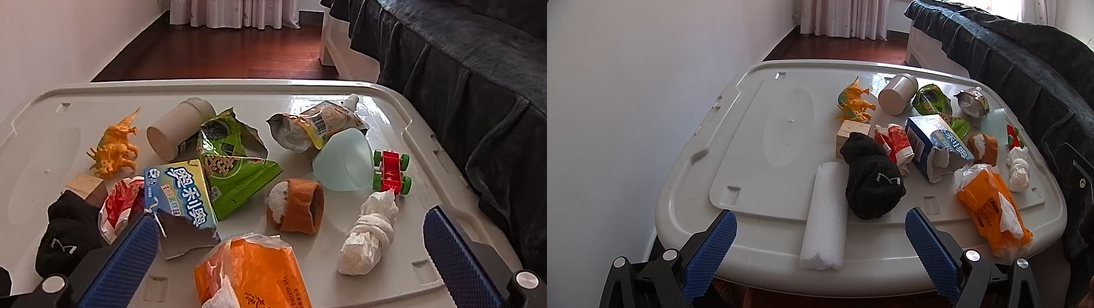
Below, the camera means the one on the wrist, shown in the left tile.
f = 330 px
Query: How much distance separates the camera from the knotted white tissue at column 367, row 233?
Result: 24.9 centimetres or so.
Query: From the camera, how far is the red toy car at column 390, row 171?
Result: Maybe 34.2 centimetres.
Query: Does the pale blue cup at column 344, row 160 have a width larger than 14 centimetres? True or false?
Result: False
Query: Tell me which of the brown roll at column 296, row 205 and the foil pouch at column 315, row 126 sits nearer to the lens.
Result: The brown roll, by the look of it.
